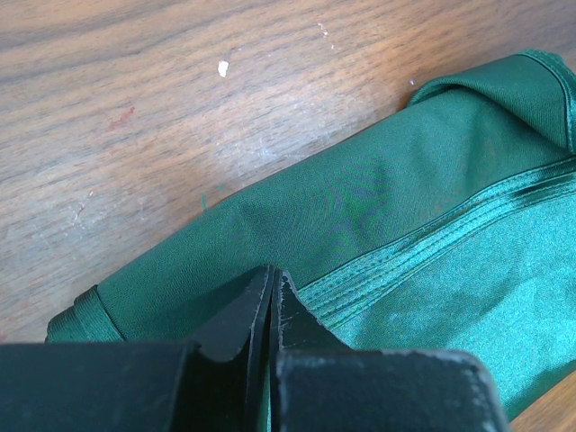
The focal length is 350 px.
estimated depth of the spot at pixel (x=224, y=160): 15 cm.
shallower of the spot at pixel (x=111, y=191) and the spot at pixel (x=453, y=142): The spot at pixel (x=111, y=191).
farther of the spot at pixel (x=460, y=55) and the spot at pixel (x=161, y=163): The spot at pixel (x=460, y=55).
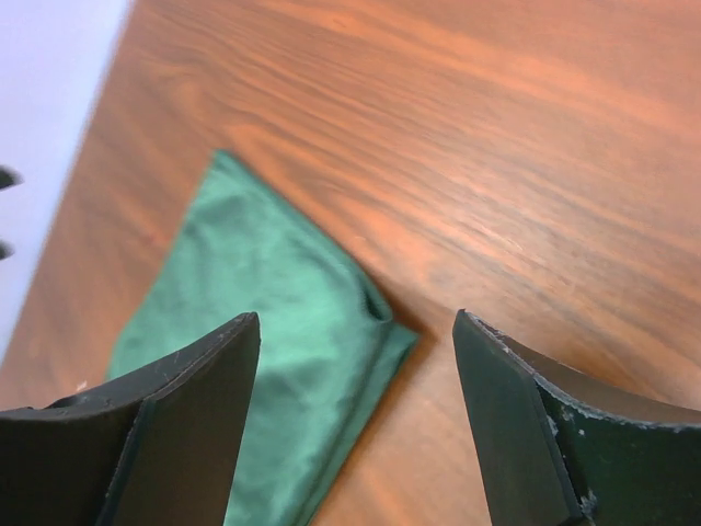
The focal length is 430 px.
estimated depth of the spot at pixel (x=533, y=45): 21 cm.
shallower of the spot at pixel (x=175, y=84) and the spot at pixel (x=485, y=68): The spot at pixel (x=485, y=68).
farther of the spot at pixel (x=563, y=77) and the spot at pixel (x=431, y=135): The spot at pixel (x=431, y=135).
